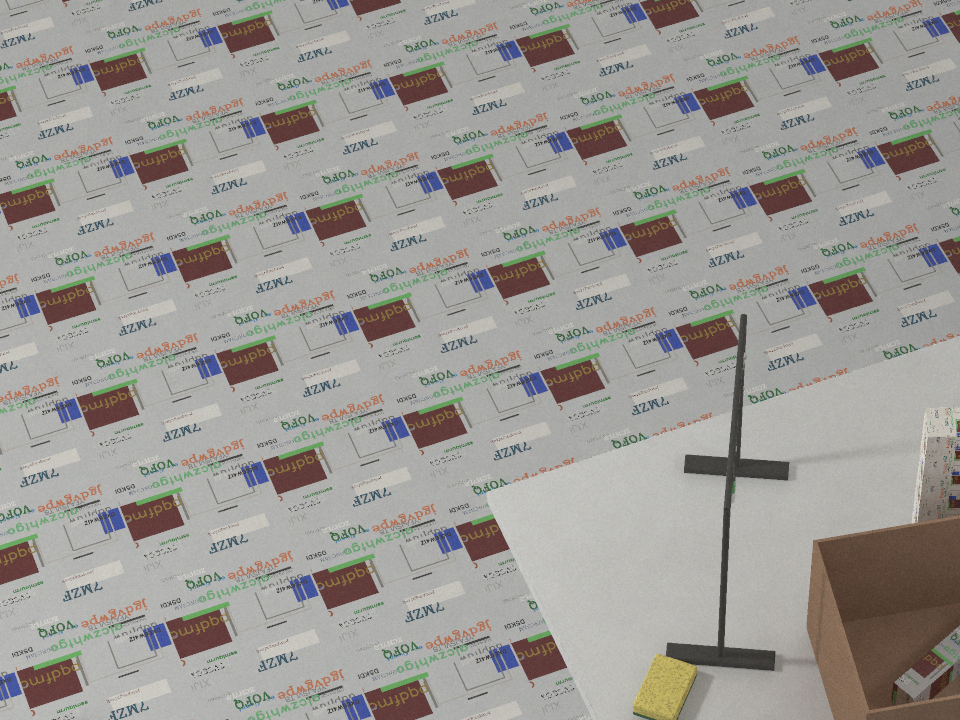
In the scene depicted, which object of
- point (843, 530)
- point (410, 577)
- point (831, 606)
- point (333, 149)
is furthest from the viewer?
point (333, 149)

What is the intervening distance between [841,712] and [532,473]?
1548 millimetres

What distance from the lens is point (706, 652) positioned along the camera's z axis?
191.05 inches

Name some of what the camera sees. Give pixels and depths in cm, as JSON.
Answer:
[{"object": "sponge", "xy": [664, 689], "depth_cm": 479.9}]

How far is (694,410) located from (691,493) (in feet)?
3.995

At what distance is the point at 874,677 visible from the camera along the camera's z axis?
4827 mm

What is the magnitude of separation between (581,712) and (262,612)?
0.619m

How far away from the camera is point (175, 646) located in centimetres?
595.9

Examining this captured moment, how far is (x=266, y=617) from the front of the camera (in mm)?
5993

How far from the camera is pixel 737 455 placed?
5041 mm

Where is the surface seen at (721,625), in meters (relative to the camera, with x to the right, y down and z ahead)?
(0.350, 0.385, 4.783)

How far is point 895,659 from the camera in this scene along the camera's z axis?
15.896ft

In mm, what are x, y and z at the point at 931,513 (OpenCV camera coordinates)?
(668, 227, 4884)

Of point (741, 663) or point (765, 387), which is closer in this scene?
point (741, 663)

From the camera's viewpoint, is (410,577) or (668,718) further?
(410,577)

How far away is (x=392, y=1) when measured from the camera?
22.890 feet

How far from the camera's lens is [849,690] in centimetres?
462.9

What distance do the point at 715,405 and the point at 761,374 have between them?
117 mm
